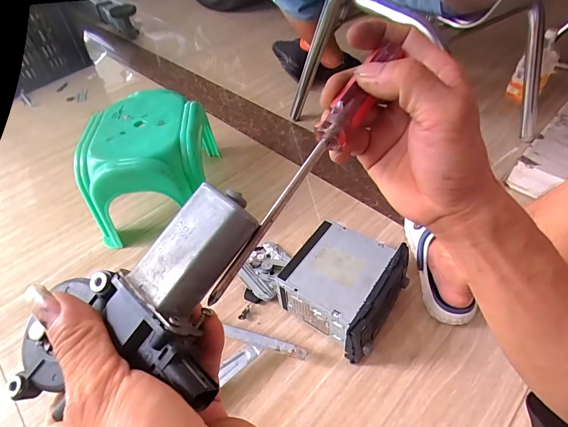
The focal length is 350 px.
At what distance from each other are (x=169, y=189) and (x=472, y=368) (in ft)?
2.17

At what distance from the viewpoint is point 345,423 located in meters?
0.56

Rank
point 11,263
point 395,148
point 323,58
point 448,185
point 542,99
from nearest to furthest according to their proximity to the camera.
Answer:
point 448,185 < point 395,148 < point 11,263 < point 323,58 < point 542,99

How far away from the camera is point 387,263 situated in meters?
0.63

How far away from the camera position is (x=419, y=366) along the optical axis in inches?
24.31

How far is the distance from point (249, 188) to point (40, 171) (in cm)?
60.4

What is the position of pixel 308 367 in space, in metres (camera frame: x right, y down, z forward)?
(0.044, 0.280, 0.628)

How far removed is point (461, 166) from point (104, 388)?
212 millimetres

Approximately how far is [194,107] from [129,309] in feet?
2.22

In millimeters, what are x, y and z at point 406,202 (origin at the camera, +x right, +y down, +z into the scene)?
(88, -8, 248)

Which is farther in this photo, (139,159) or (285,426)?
(139,159)

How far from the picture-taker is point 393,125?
25.1cm

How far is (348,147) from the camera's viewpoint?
8.74 inches

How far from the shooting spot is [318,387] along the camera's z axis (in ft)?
1.99

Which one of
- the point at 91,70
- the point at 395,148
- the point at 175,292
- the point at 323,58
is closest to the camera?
the point at 175,292

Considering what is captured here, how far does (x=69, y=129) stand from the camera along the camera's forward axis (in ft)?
3.57

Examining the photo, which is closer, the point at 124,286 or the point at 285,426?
the point at 124,286

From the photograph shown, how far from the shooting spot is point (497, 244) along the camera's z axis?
0.23 metres

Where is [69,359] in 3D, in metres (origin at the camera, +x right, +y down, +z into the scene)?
(-0.095, 0.064, 0.153)

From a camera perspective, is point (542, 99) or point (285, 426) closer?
point (285, 426)

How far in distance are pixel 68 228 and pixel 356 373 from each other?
0.74m

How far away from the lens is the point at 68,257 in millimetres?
795

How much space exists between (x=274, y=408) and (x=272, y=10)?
0.82 meters
